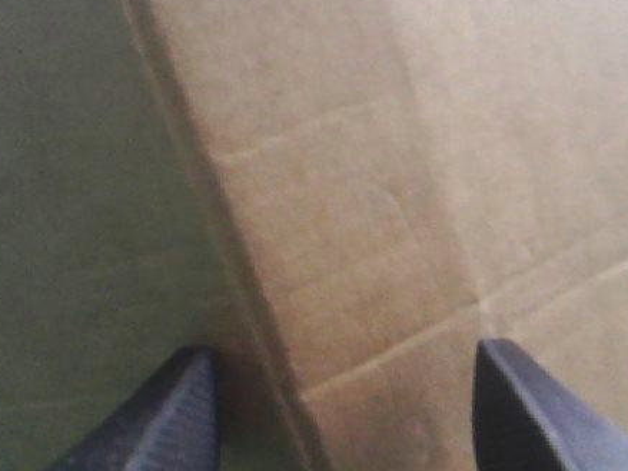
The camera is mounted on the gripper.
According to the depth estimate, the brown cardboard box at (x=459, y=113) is 14.0 centimetres from the camera.
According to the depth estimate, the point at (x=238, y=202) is 10.9 centimetres from the camera.
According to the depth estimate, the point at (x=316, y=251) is 11.7 centimetres from the camera.
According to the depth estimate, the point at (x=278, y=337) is 11.3 centimetres from the camera.
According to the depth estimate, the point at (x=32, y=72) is 11.7 centimetres from the camera.
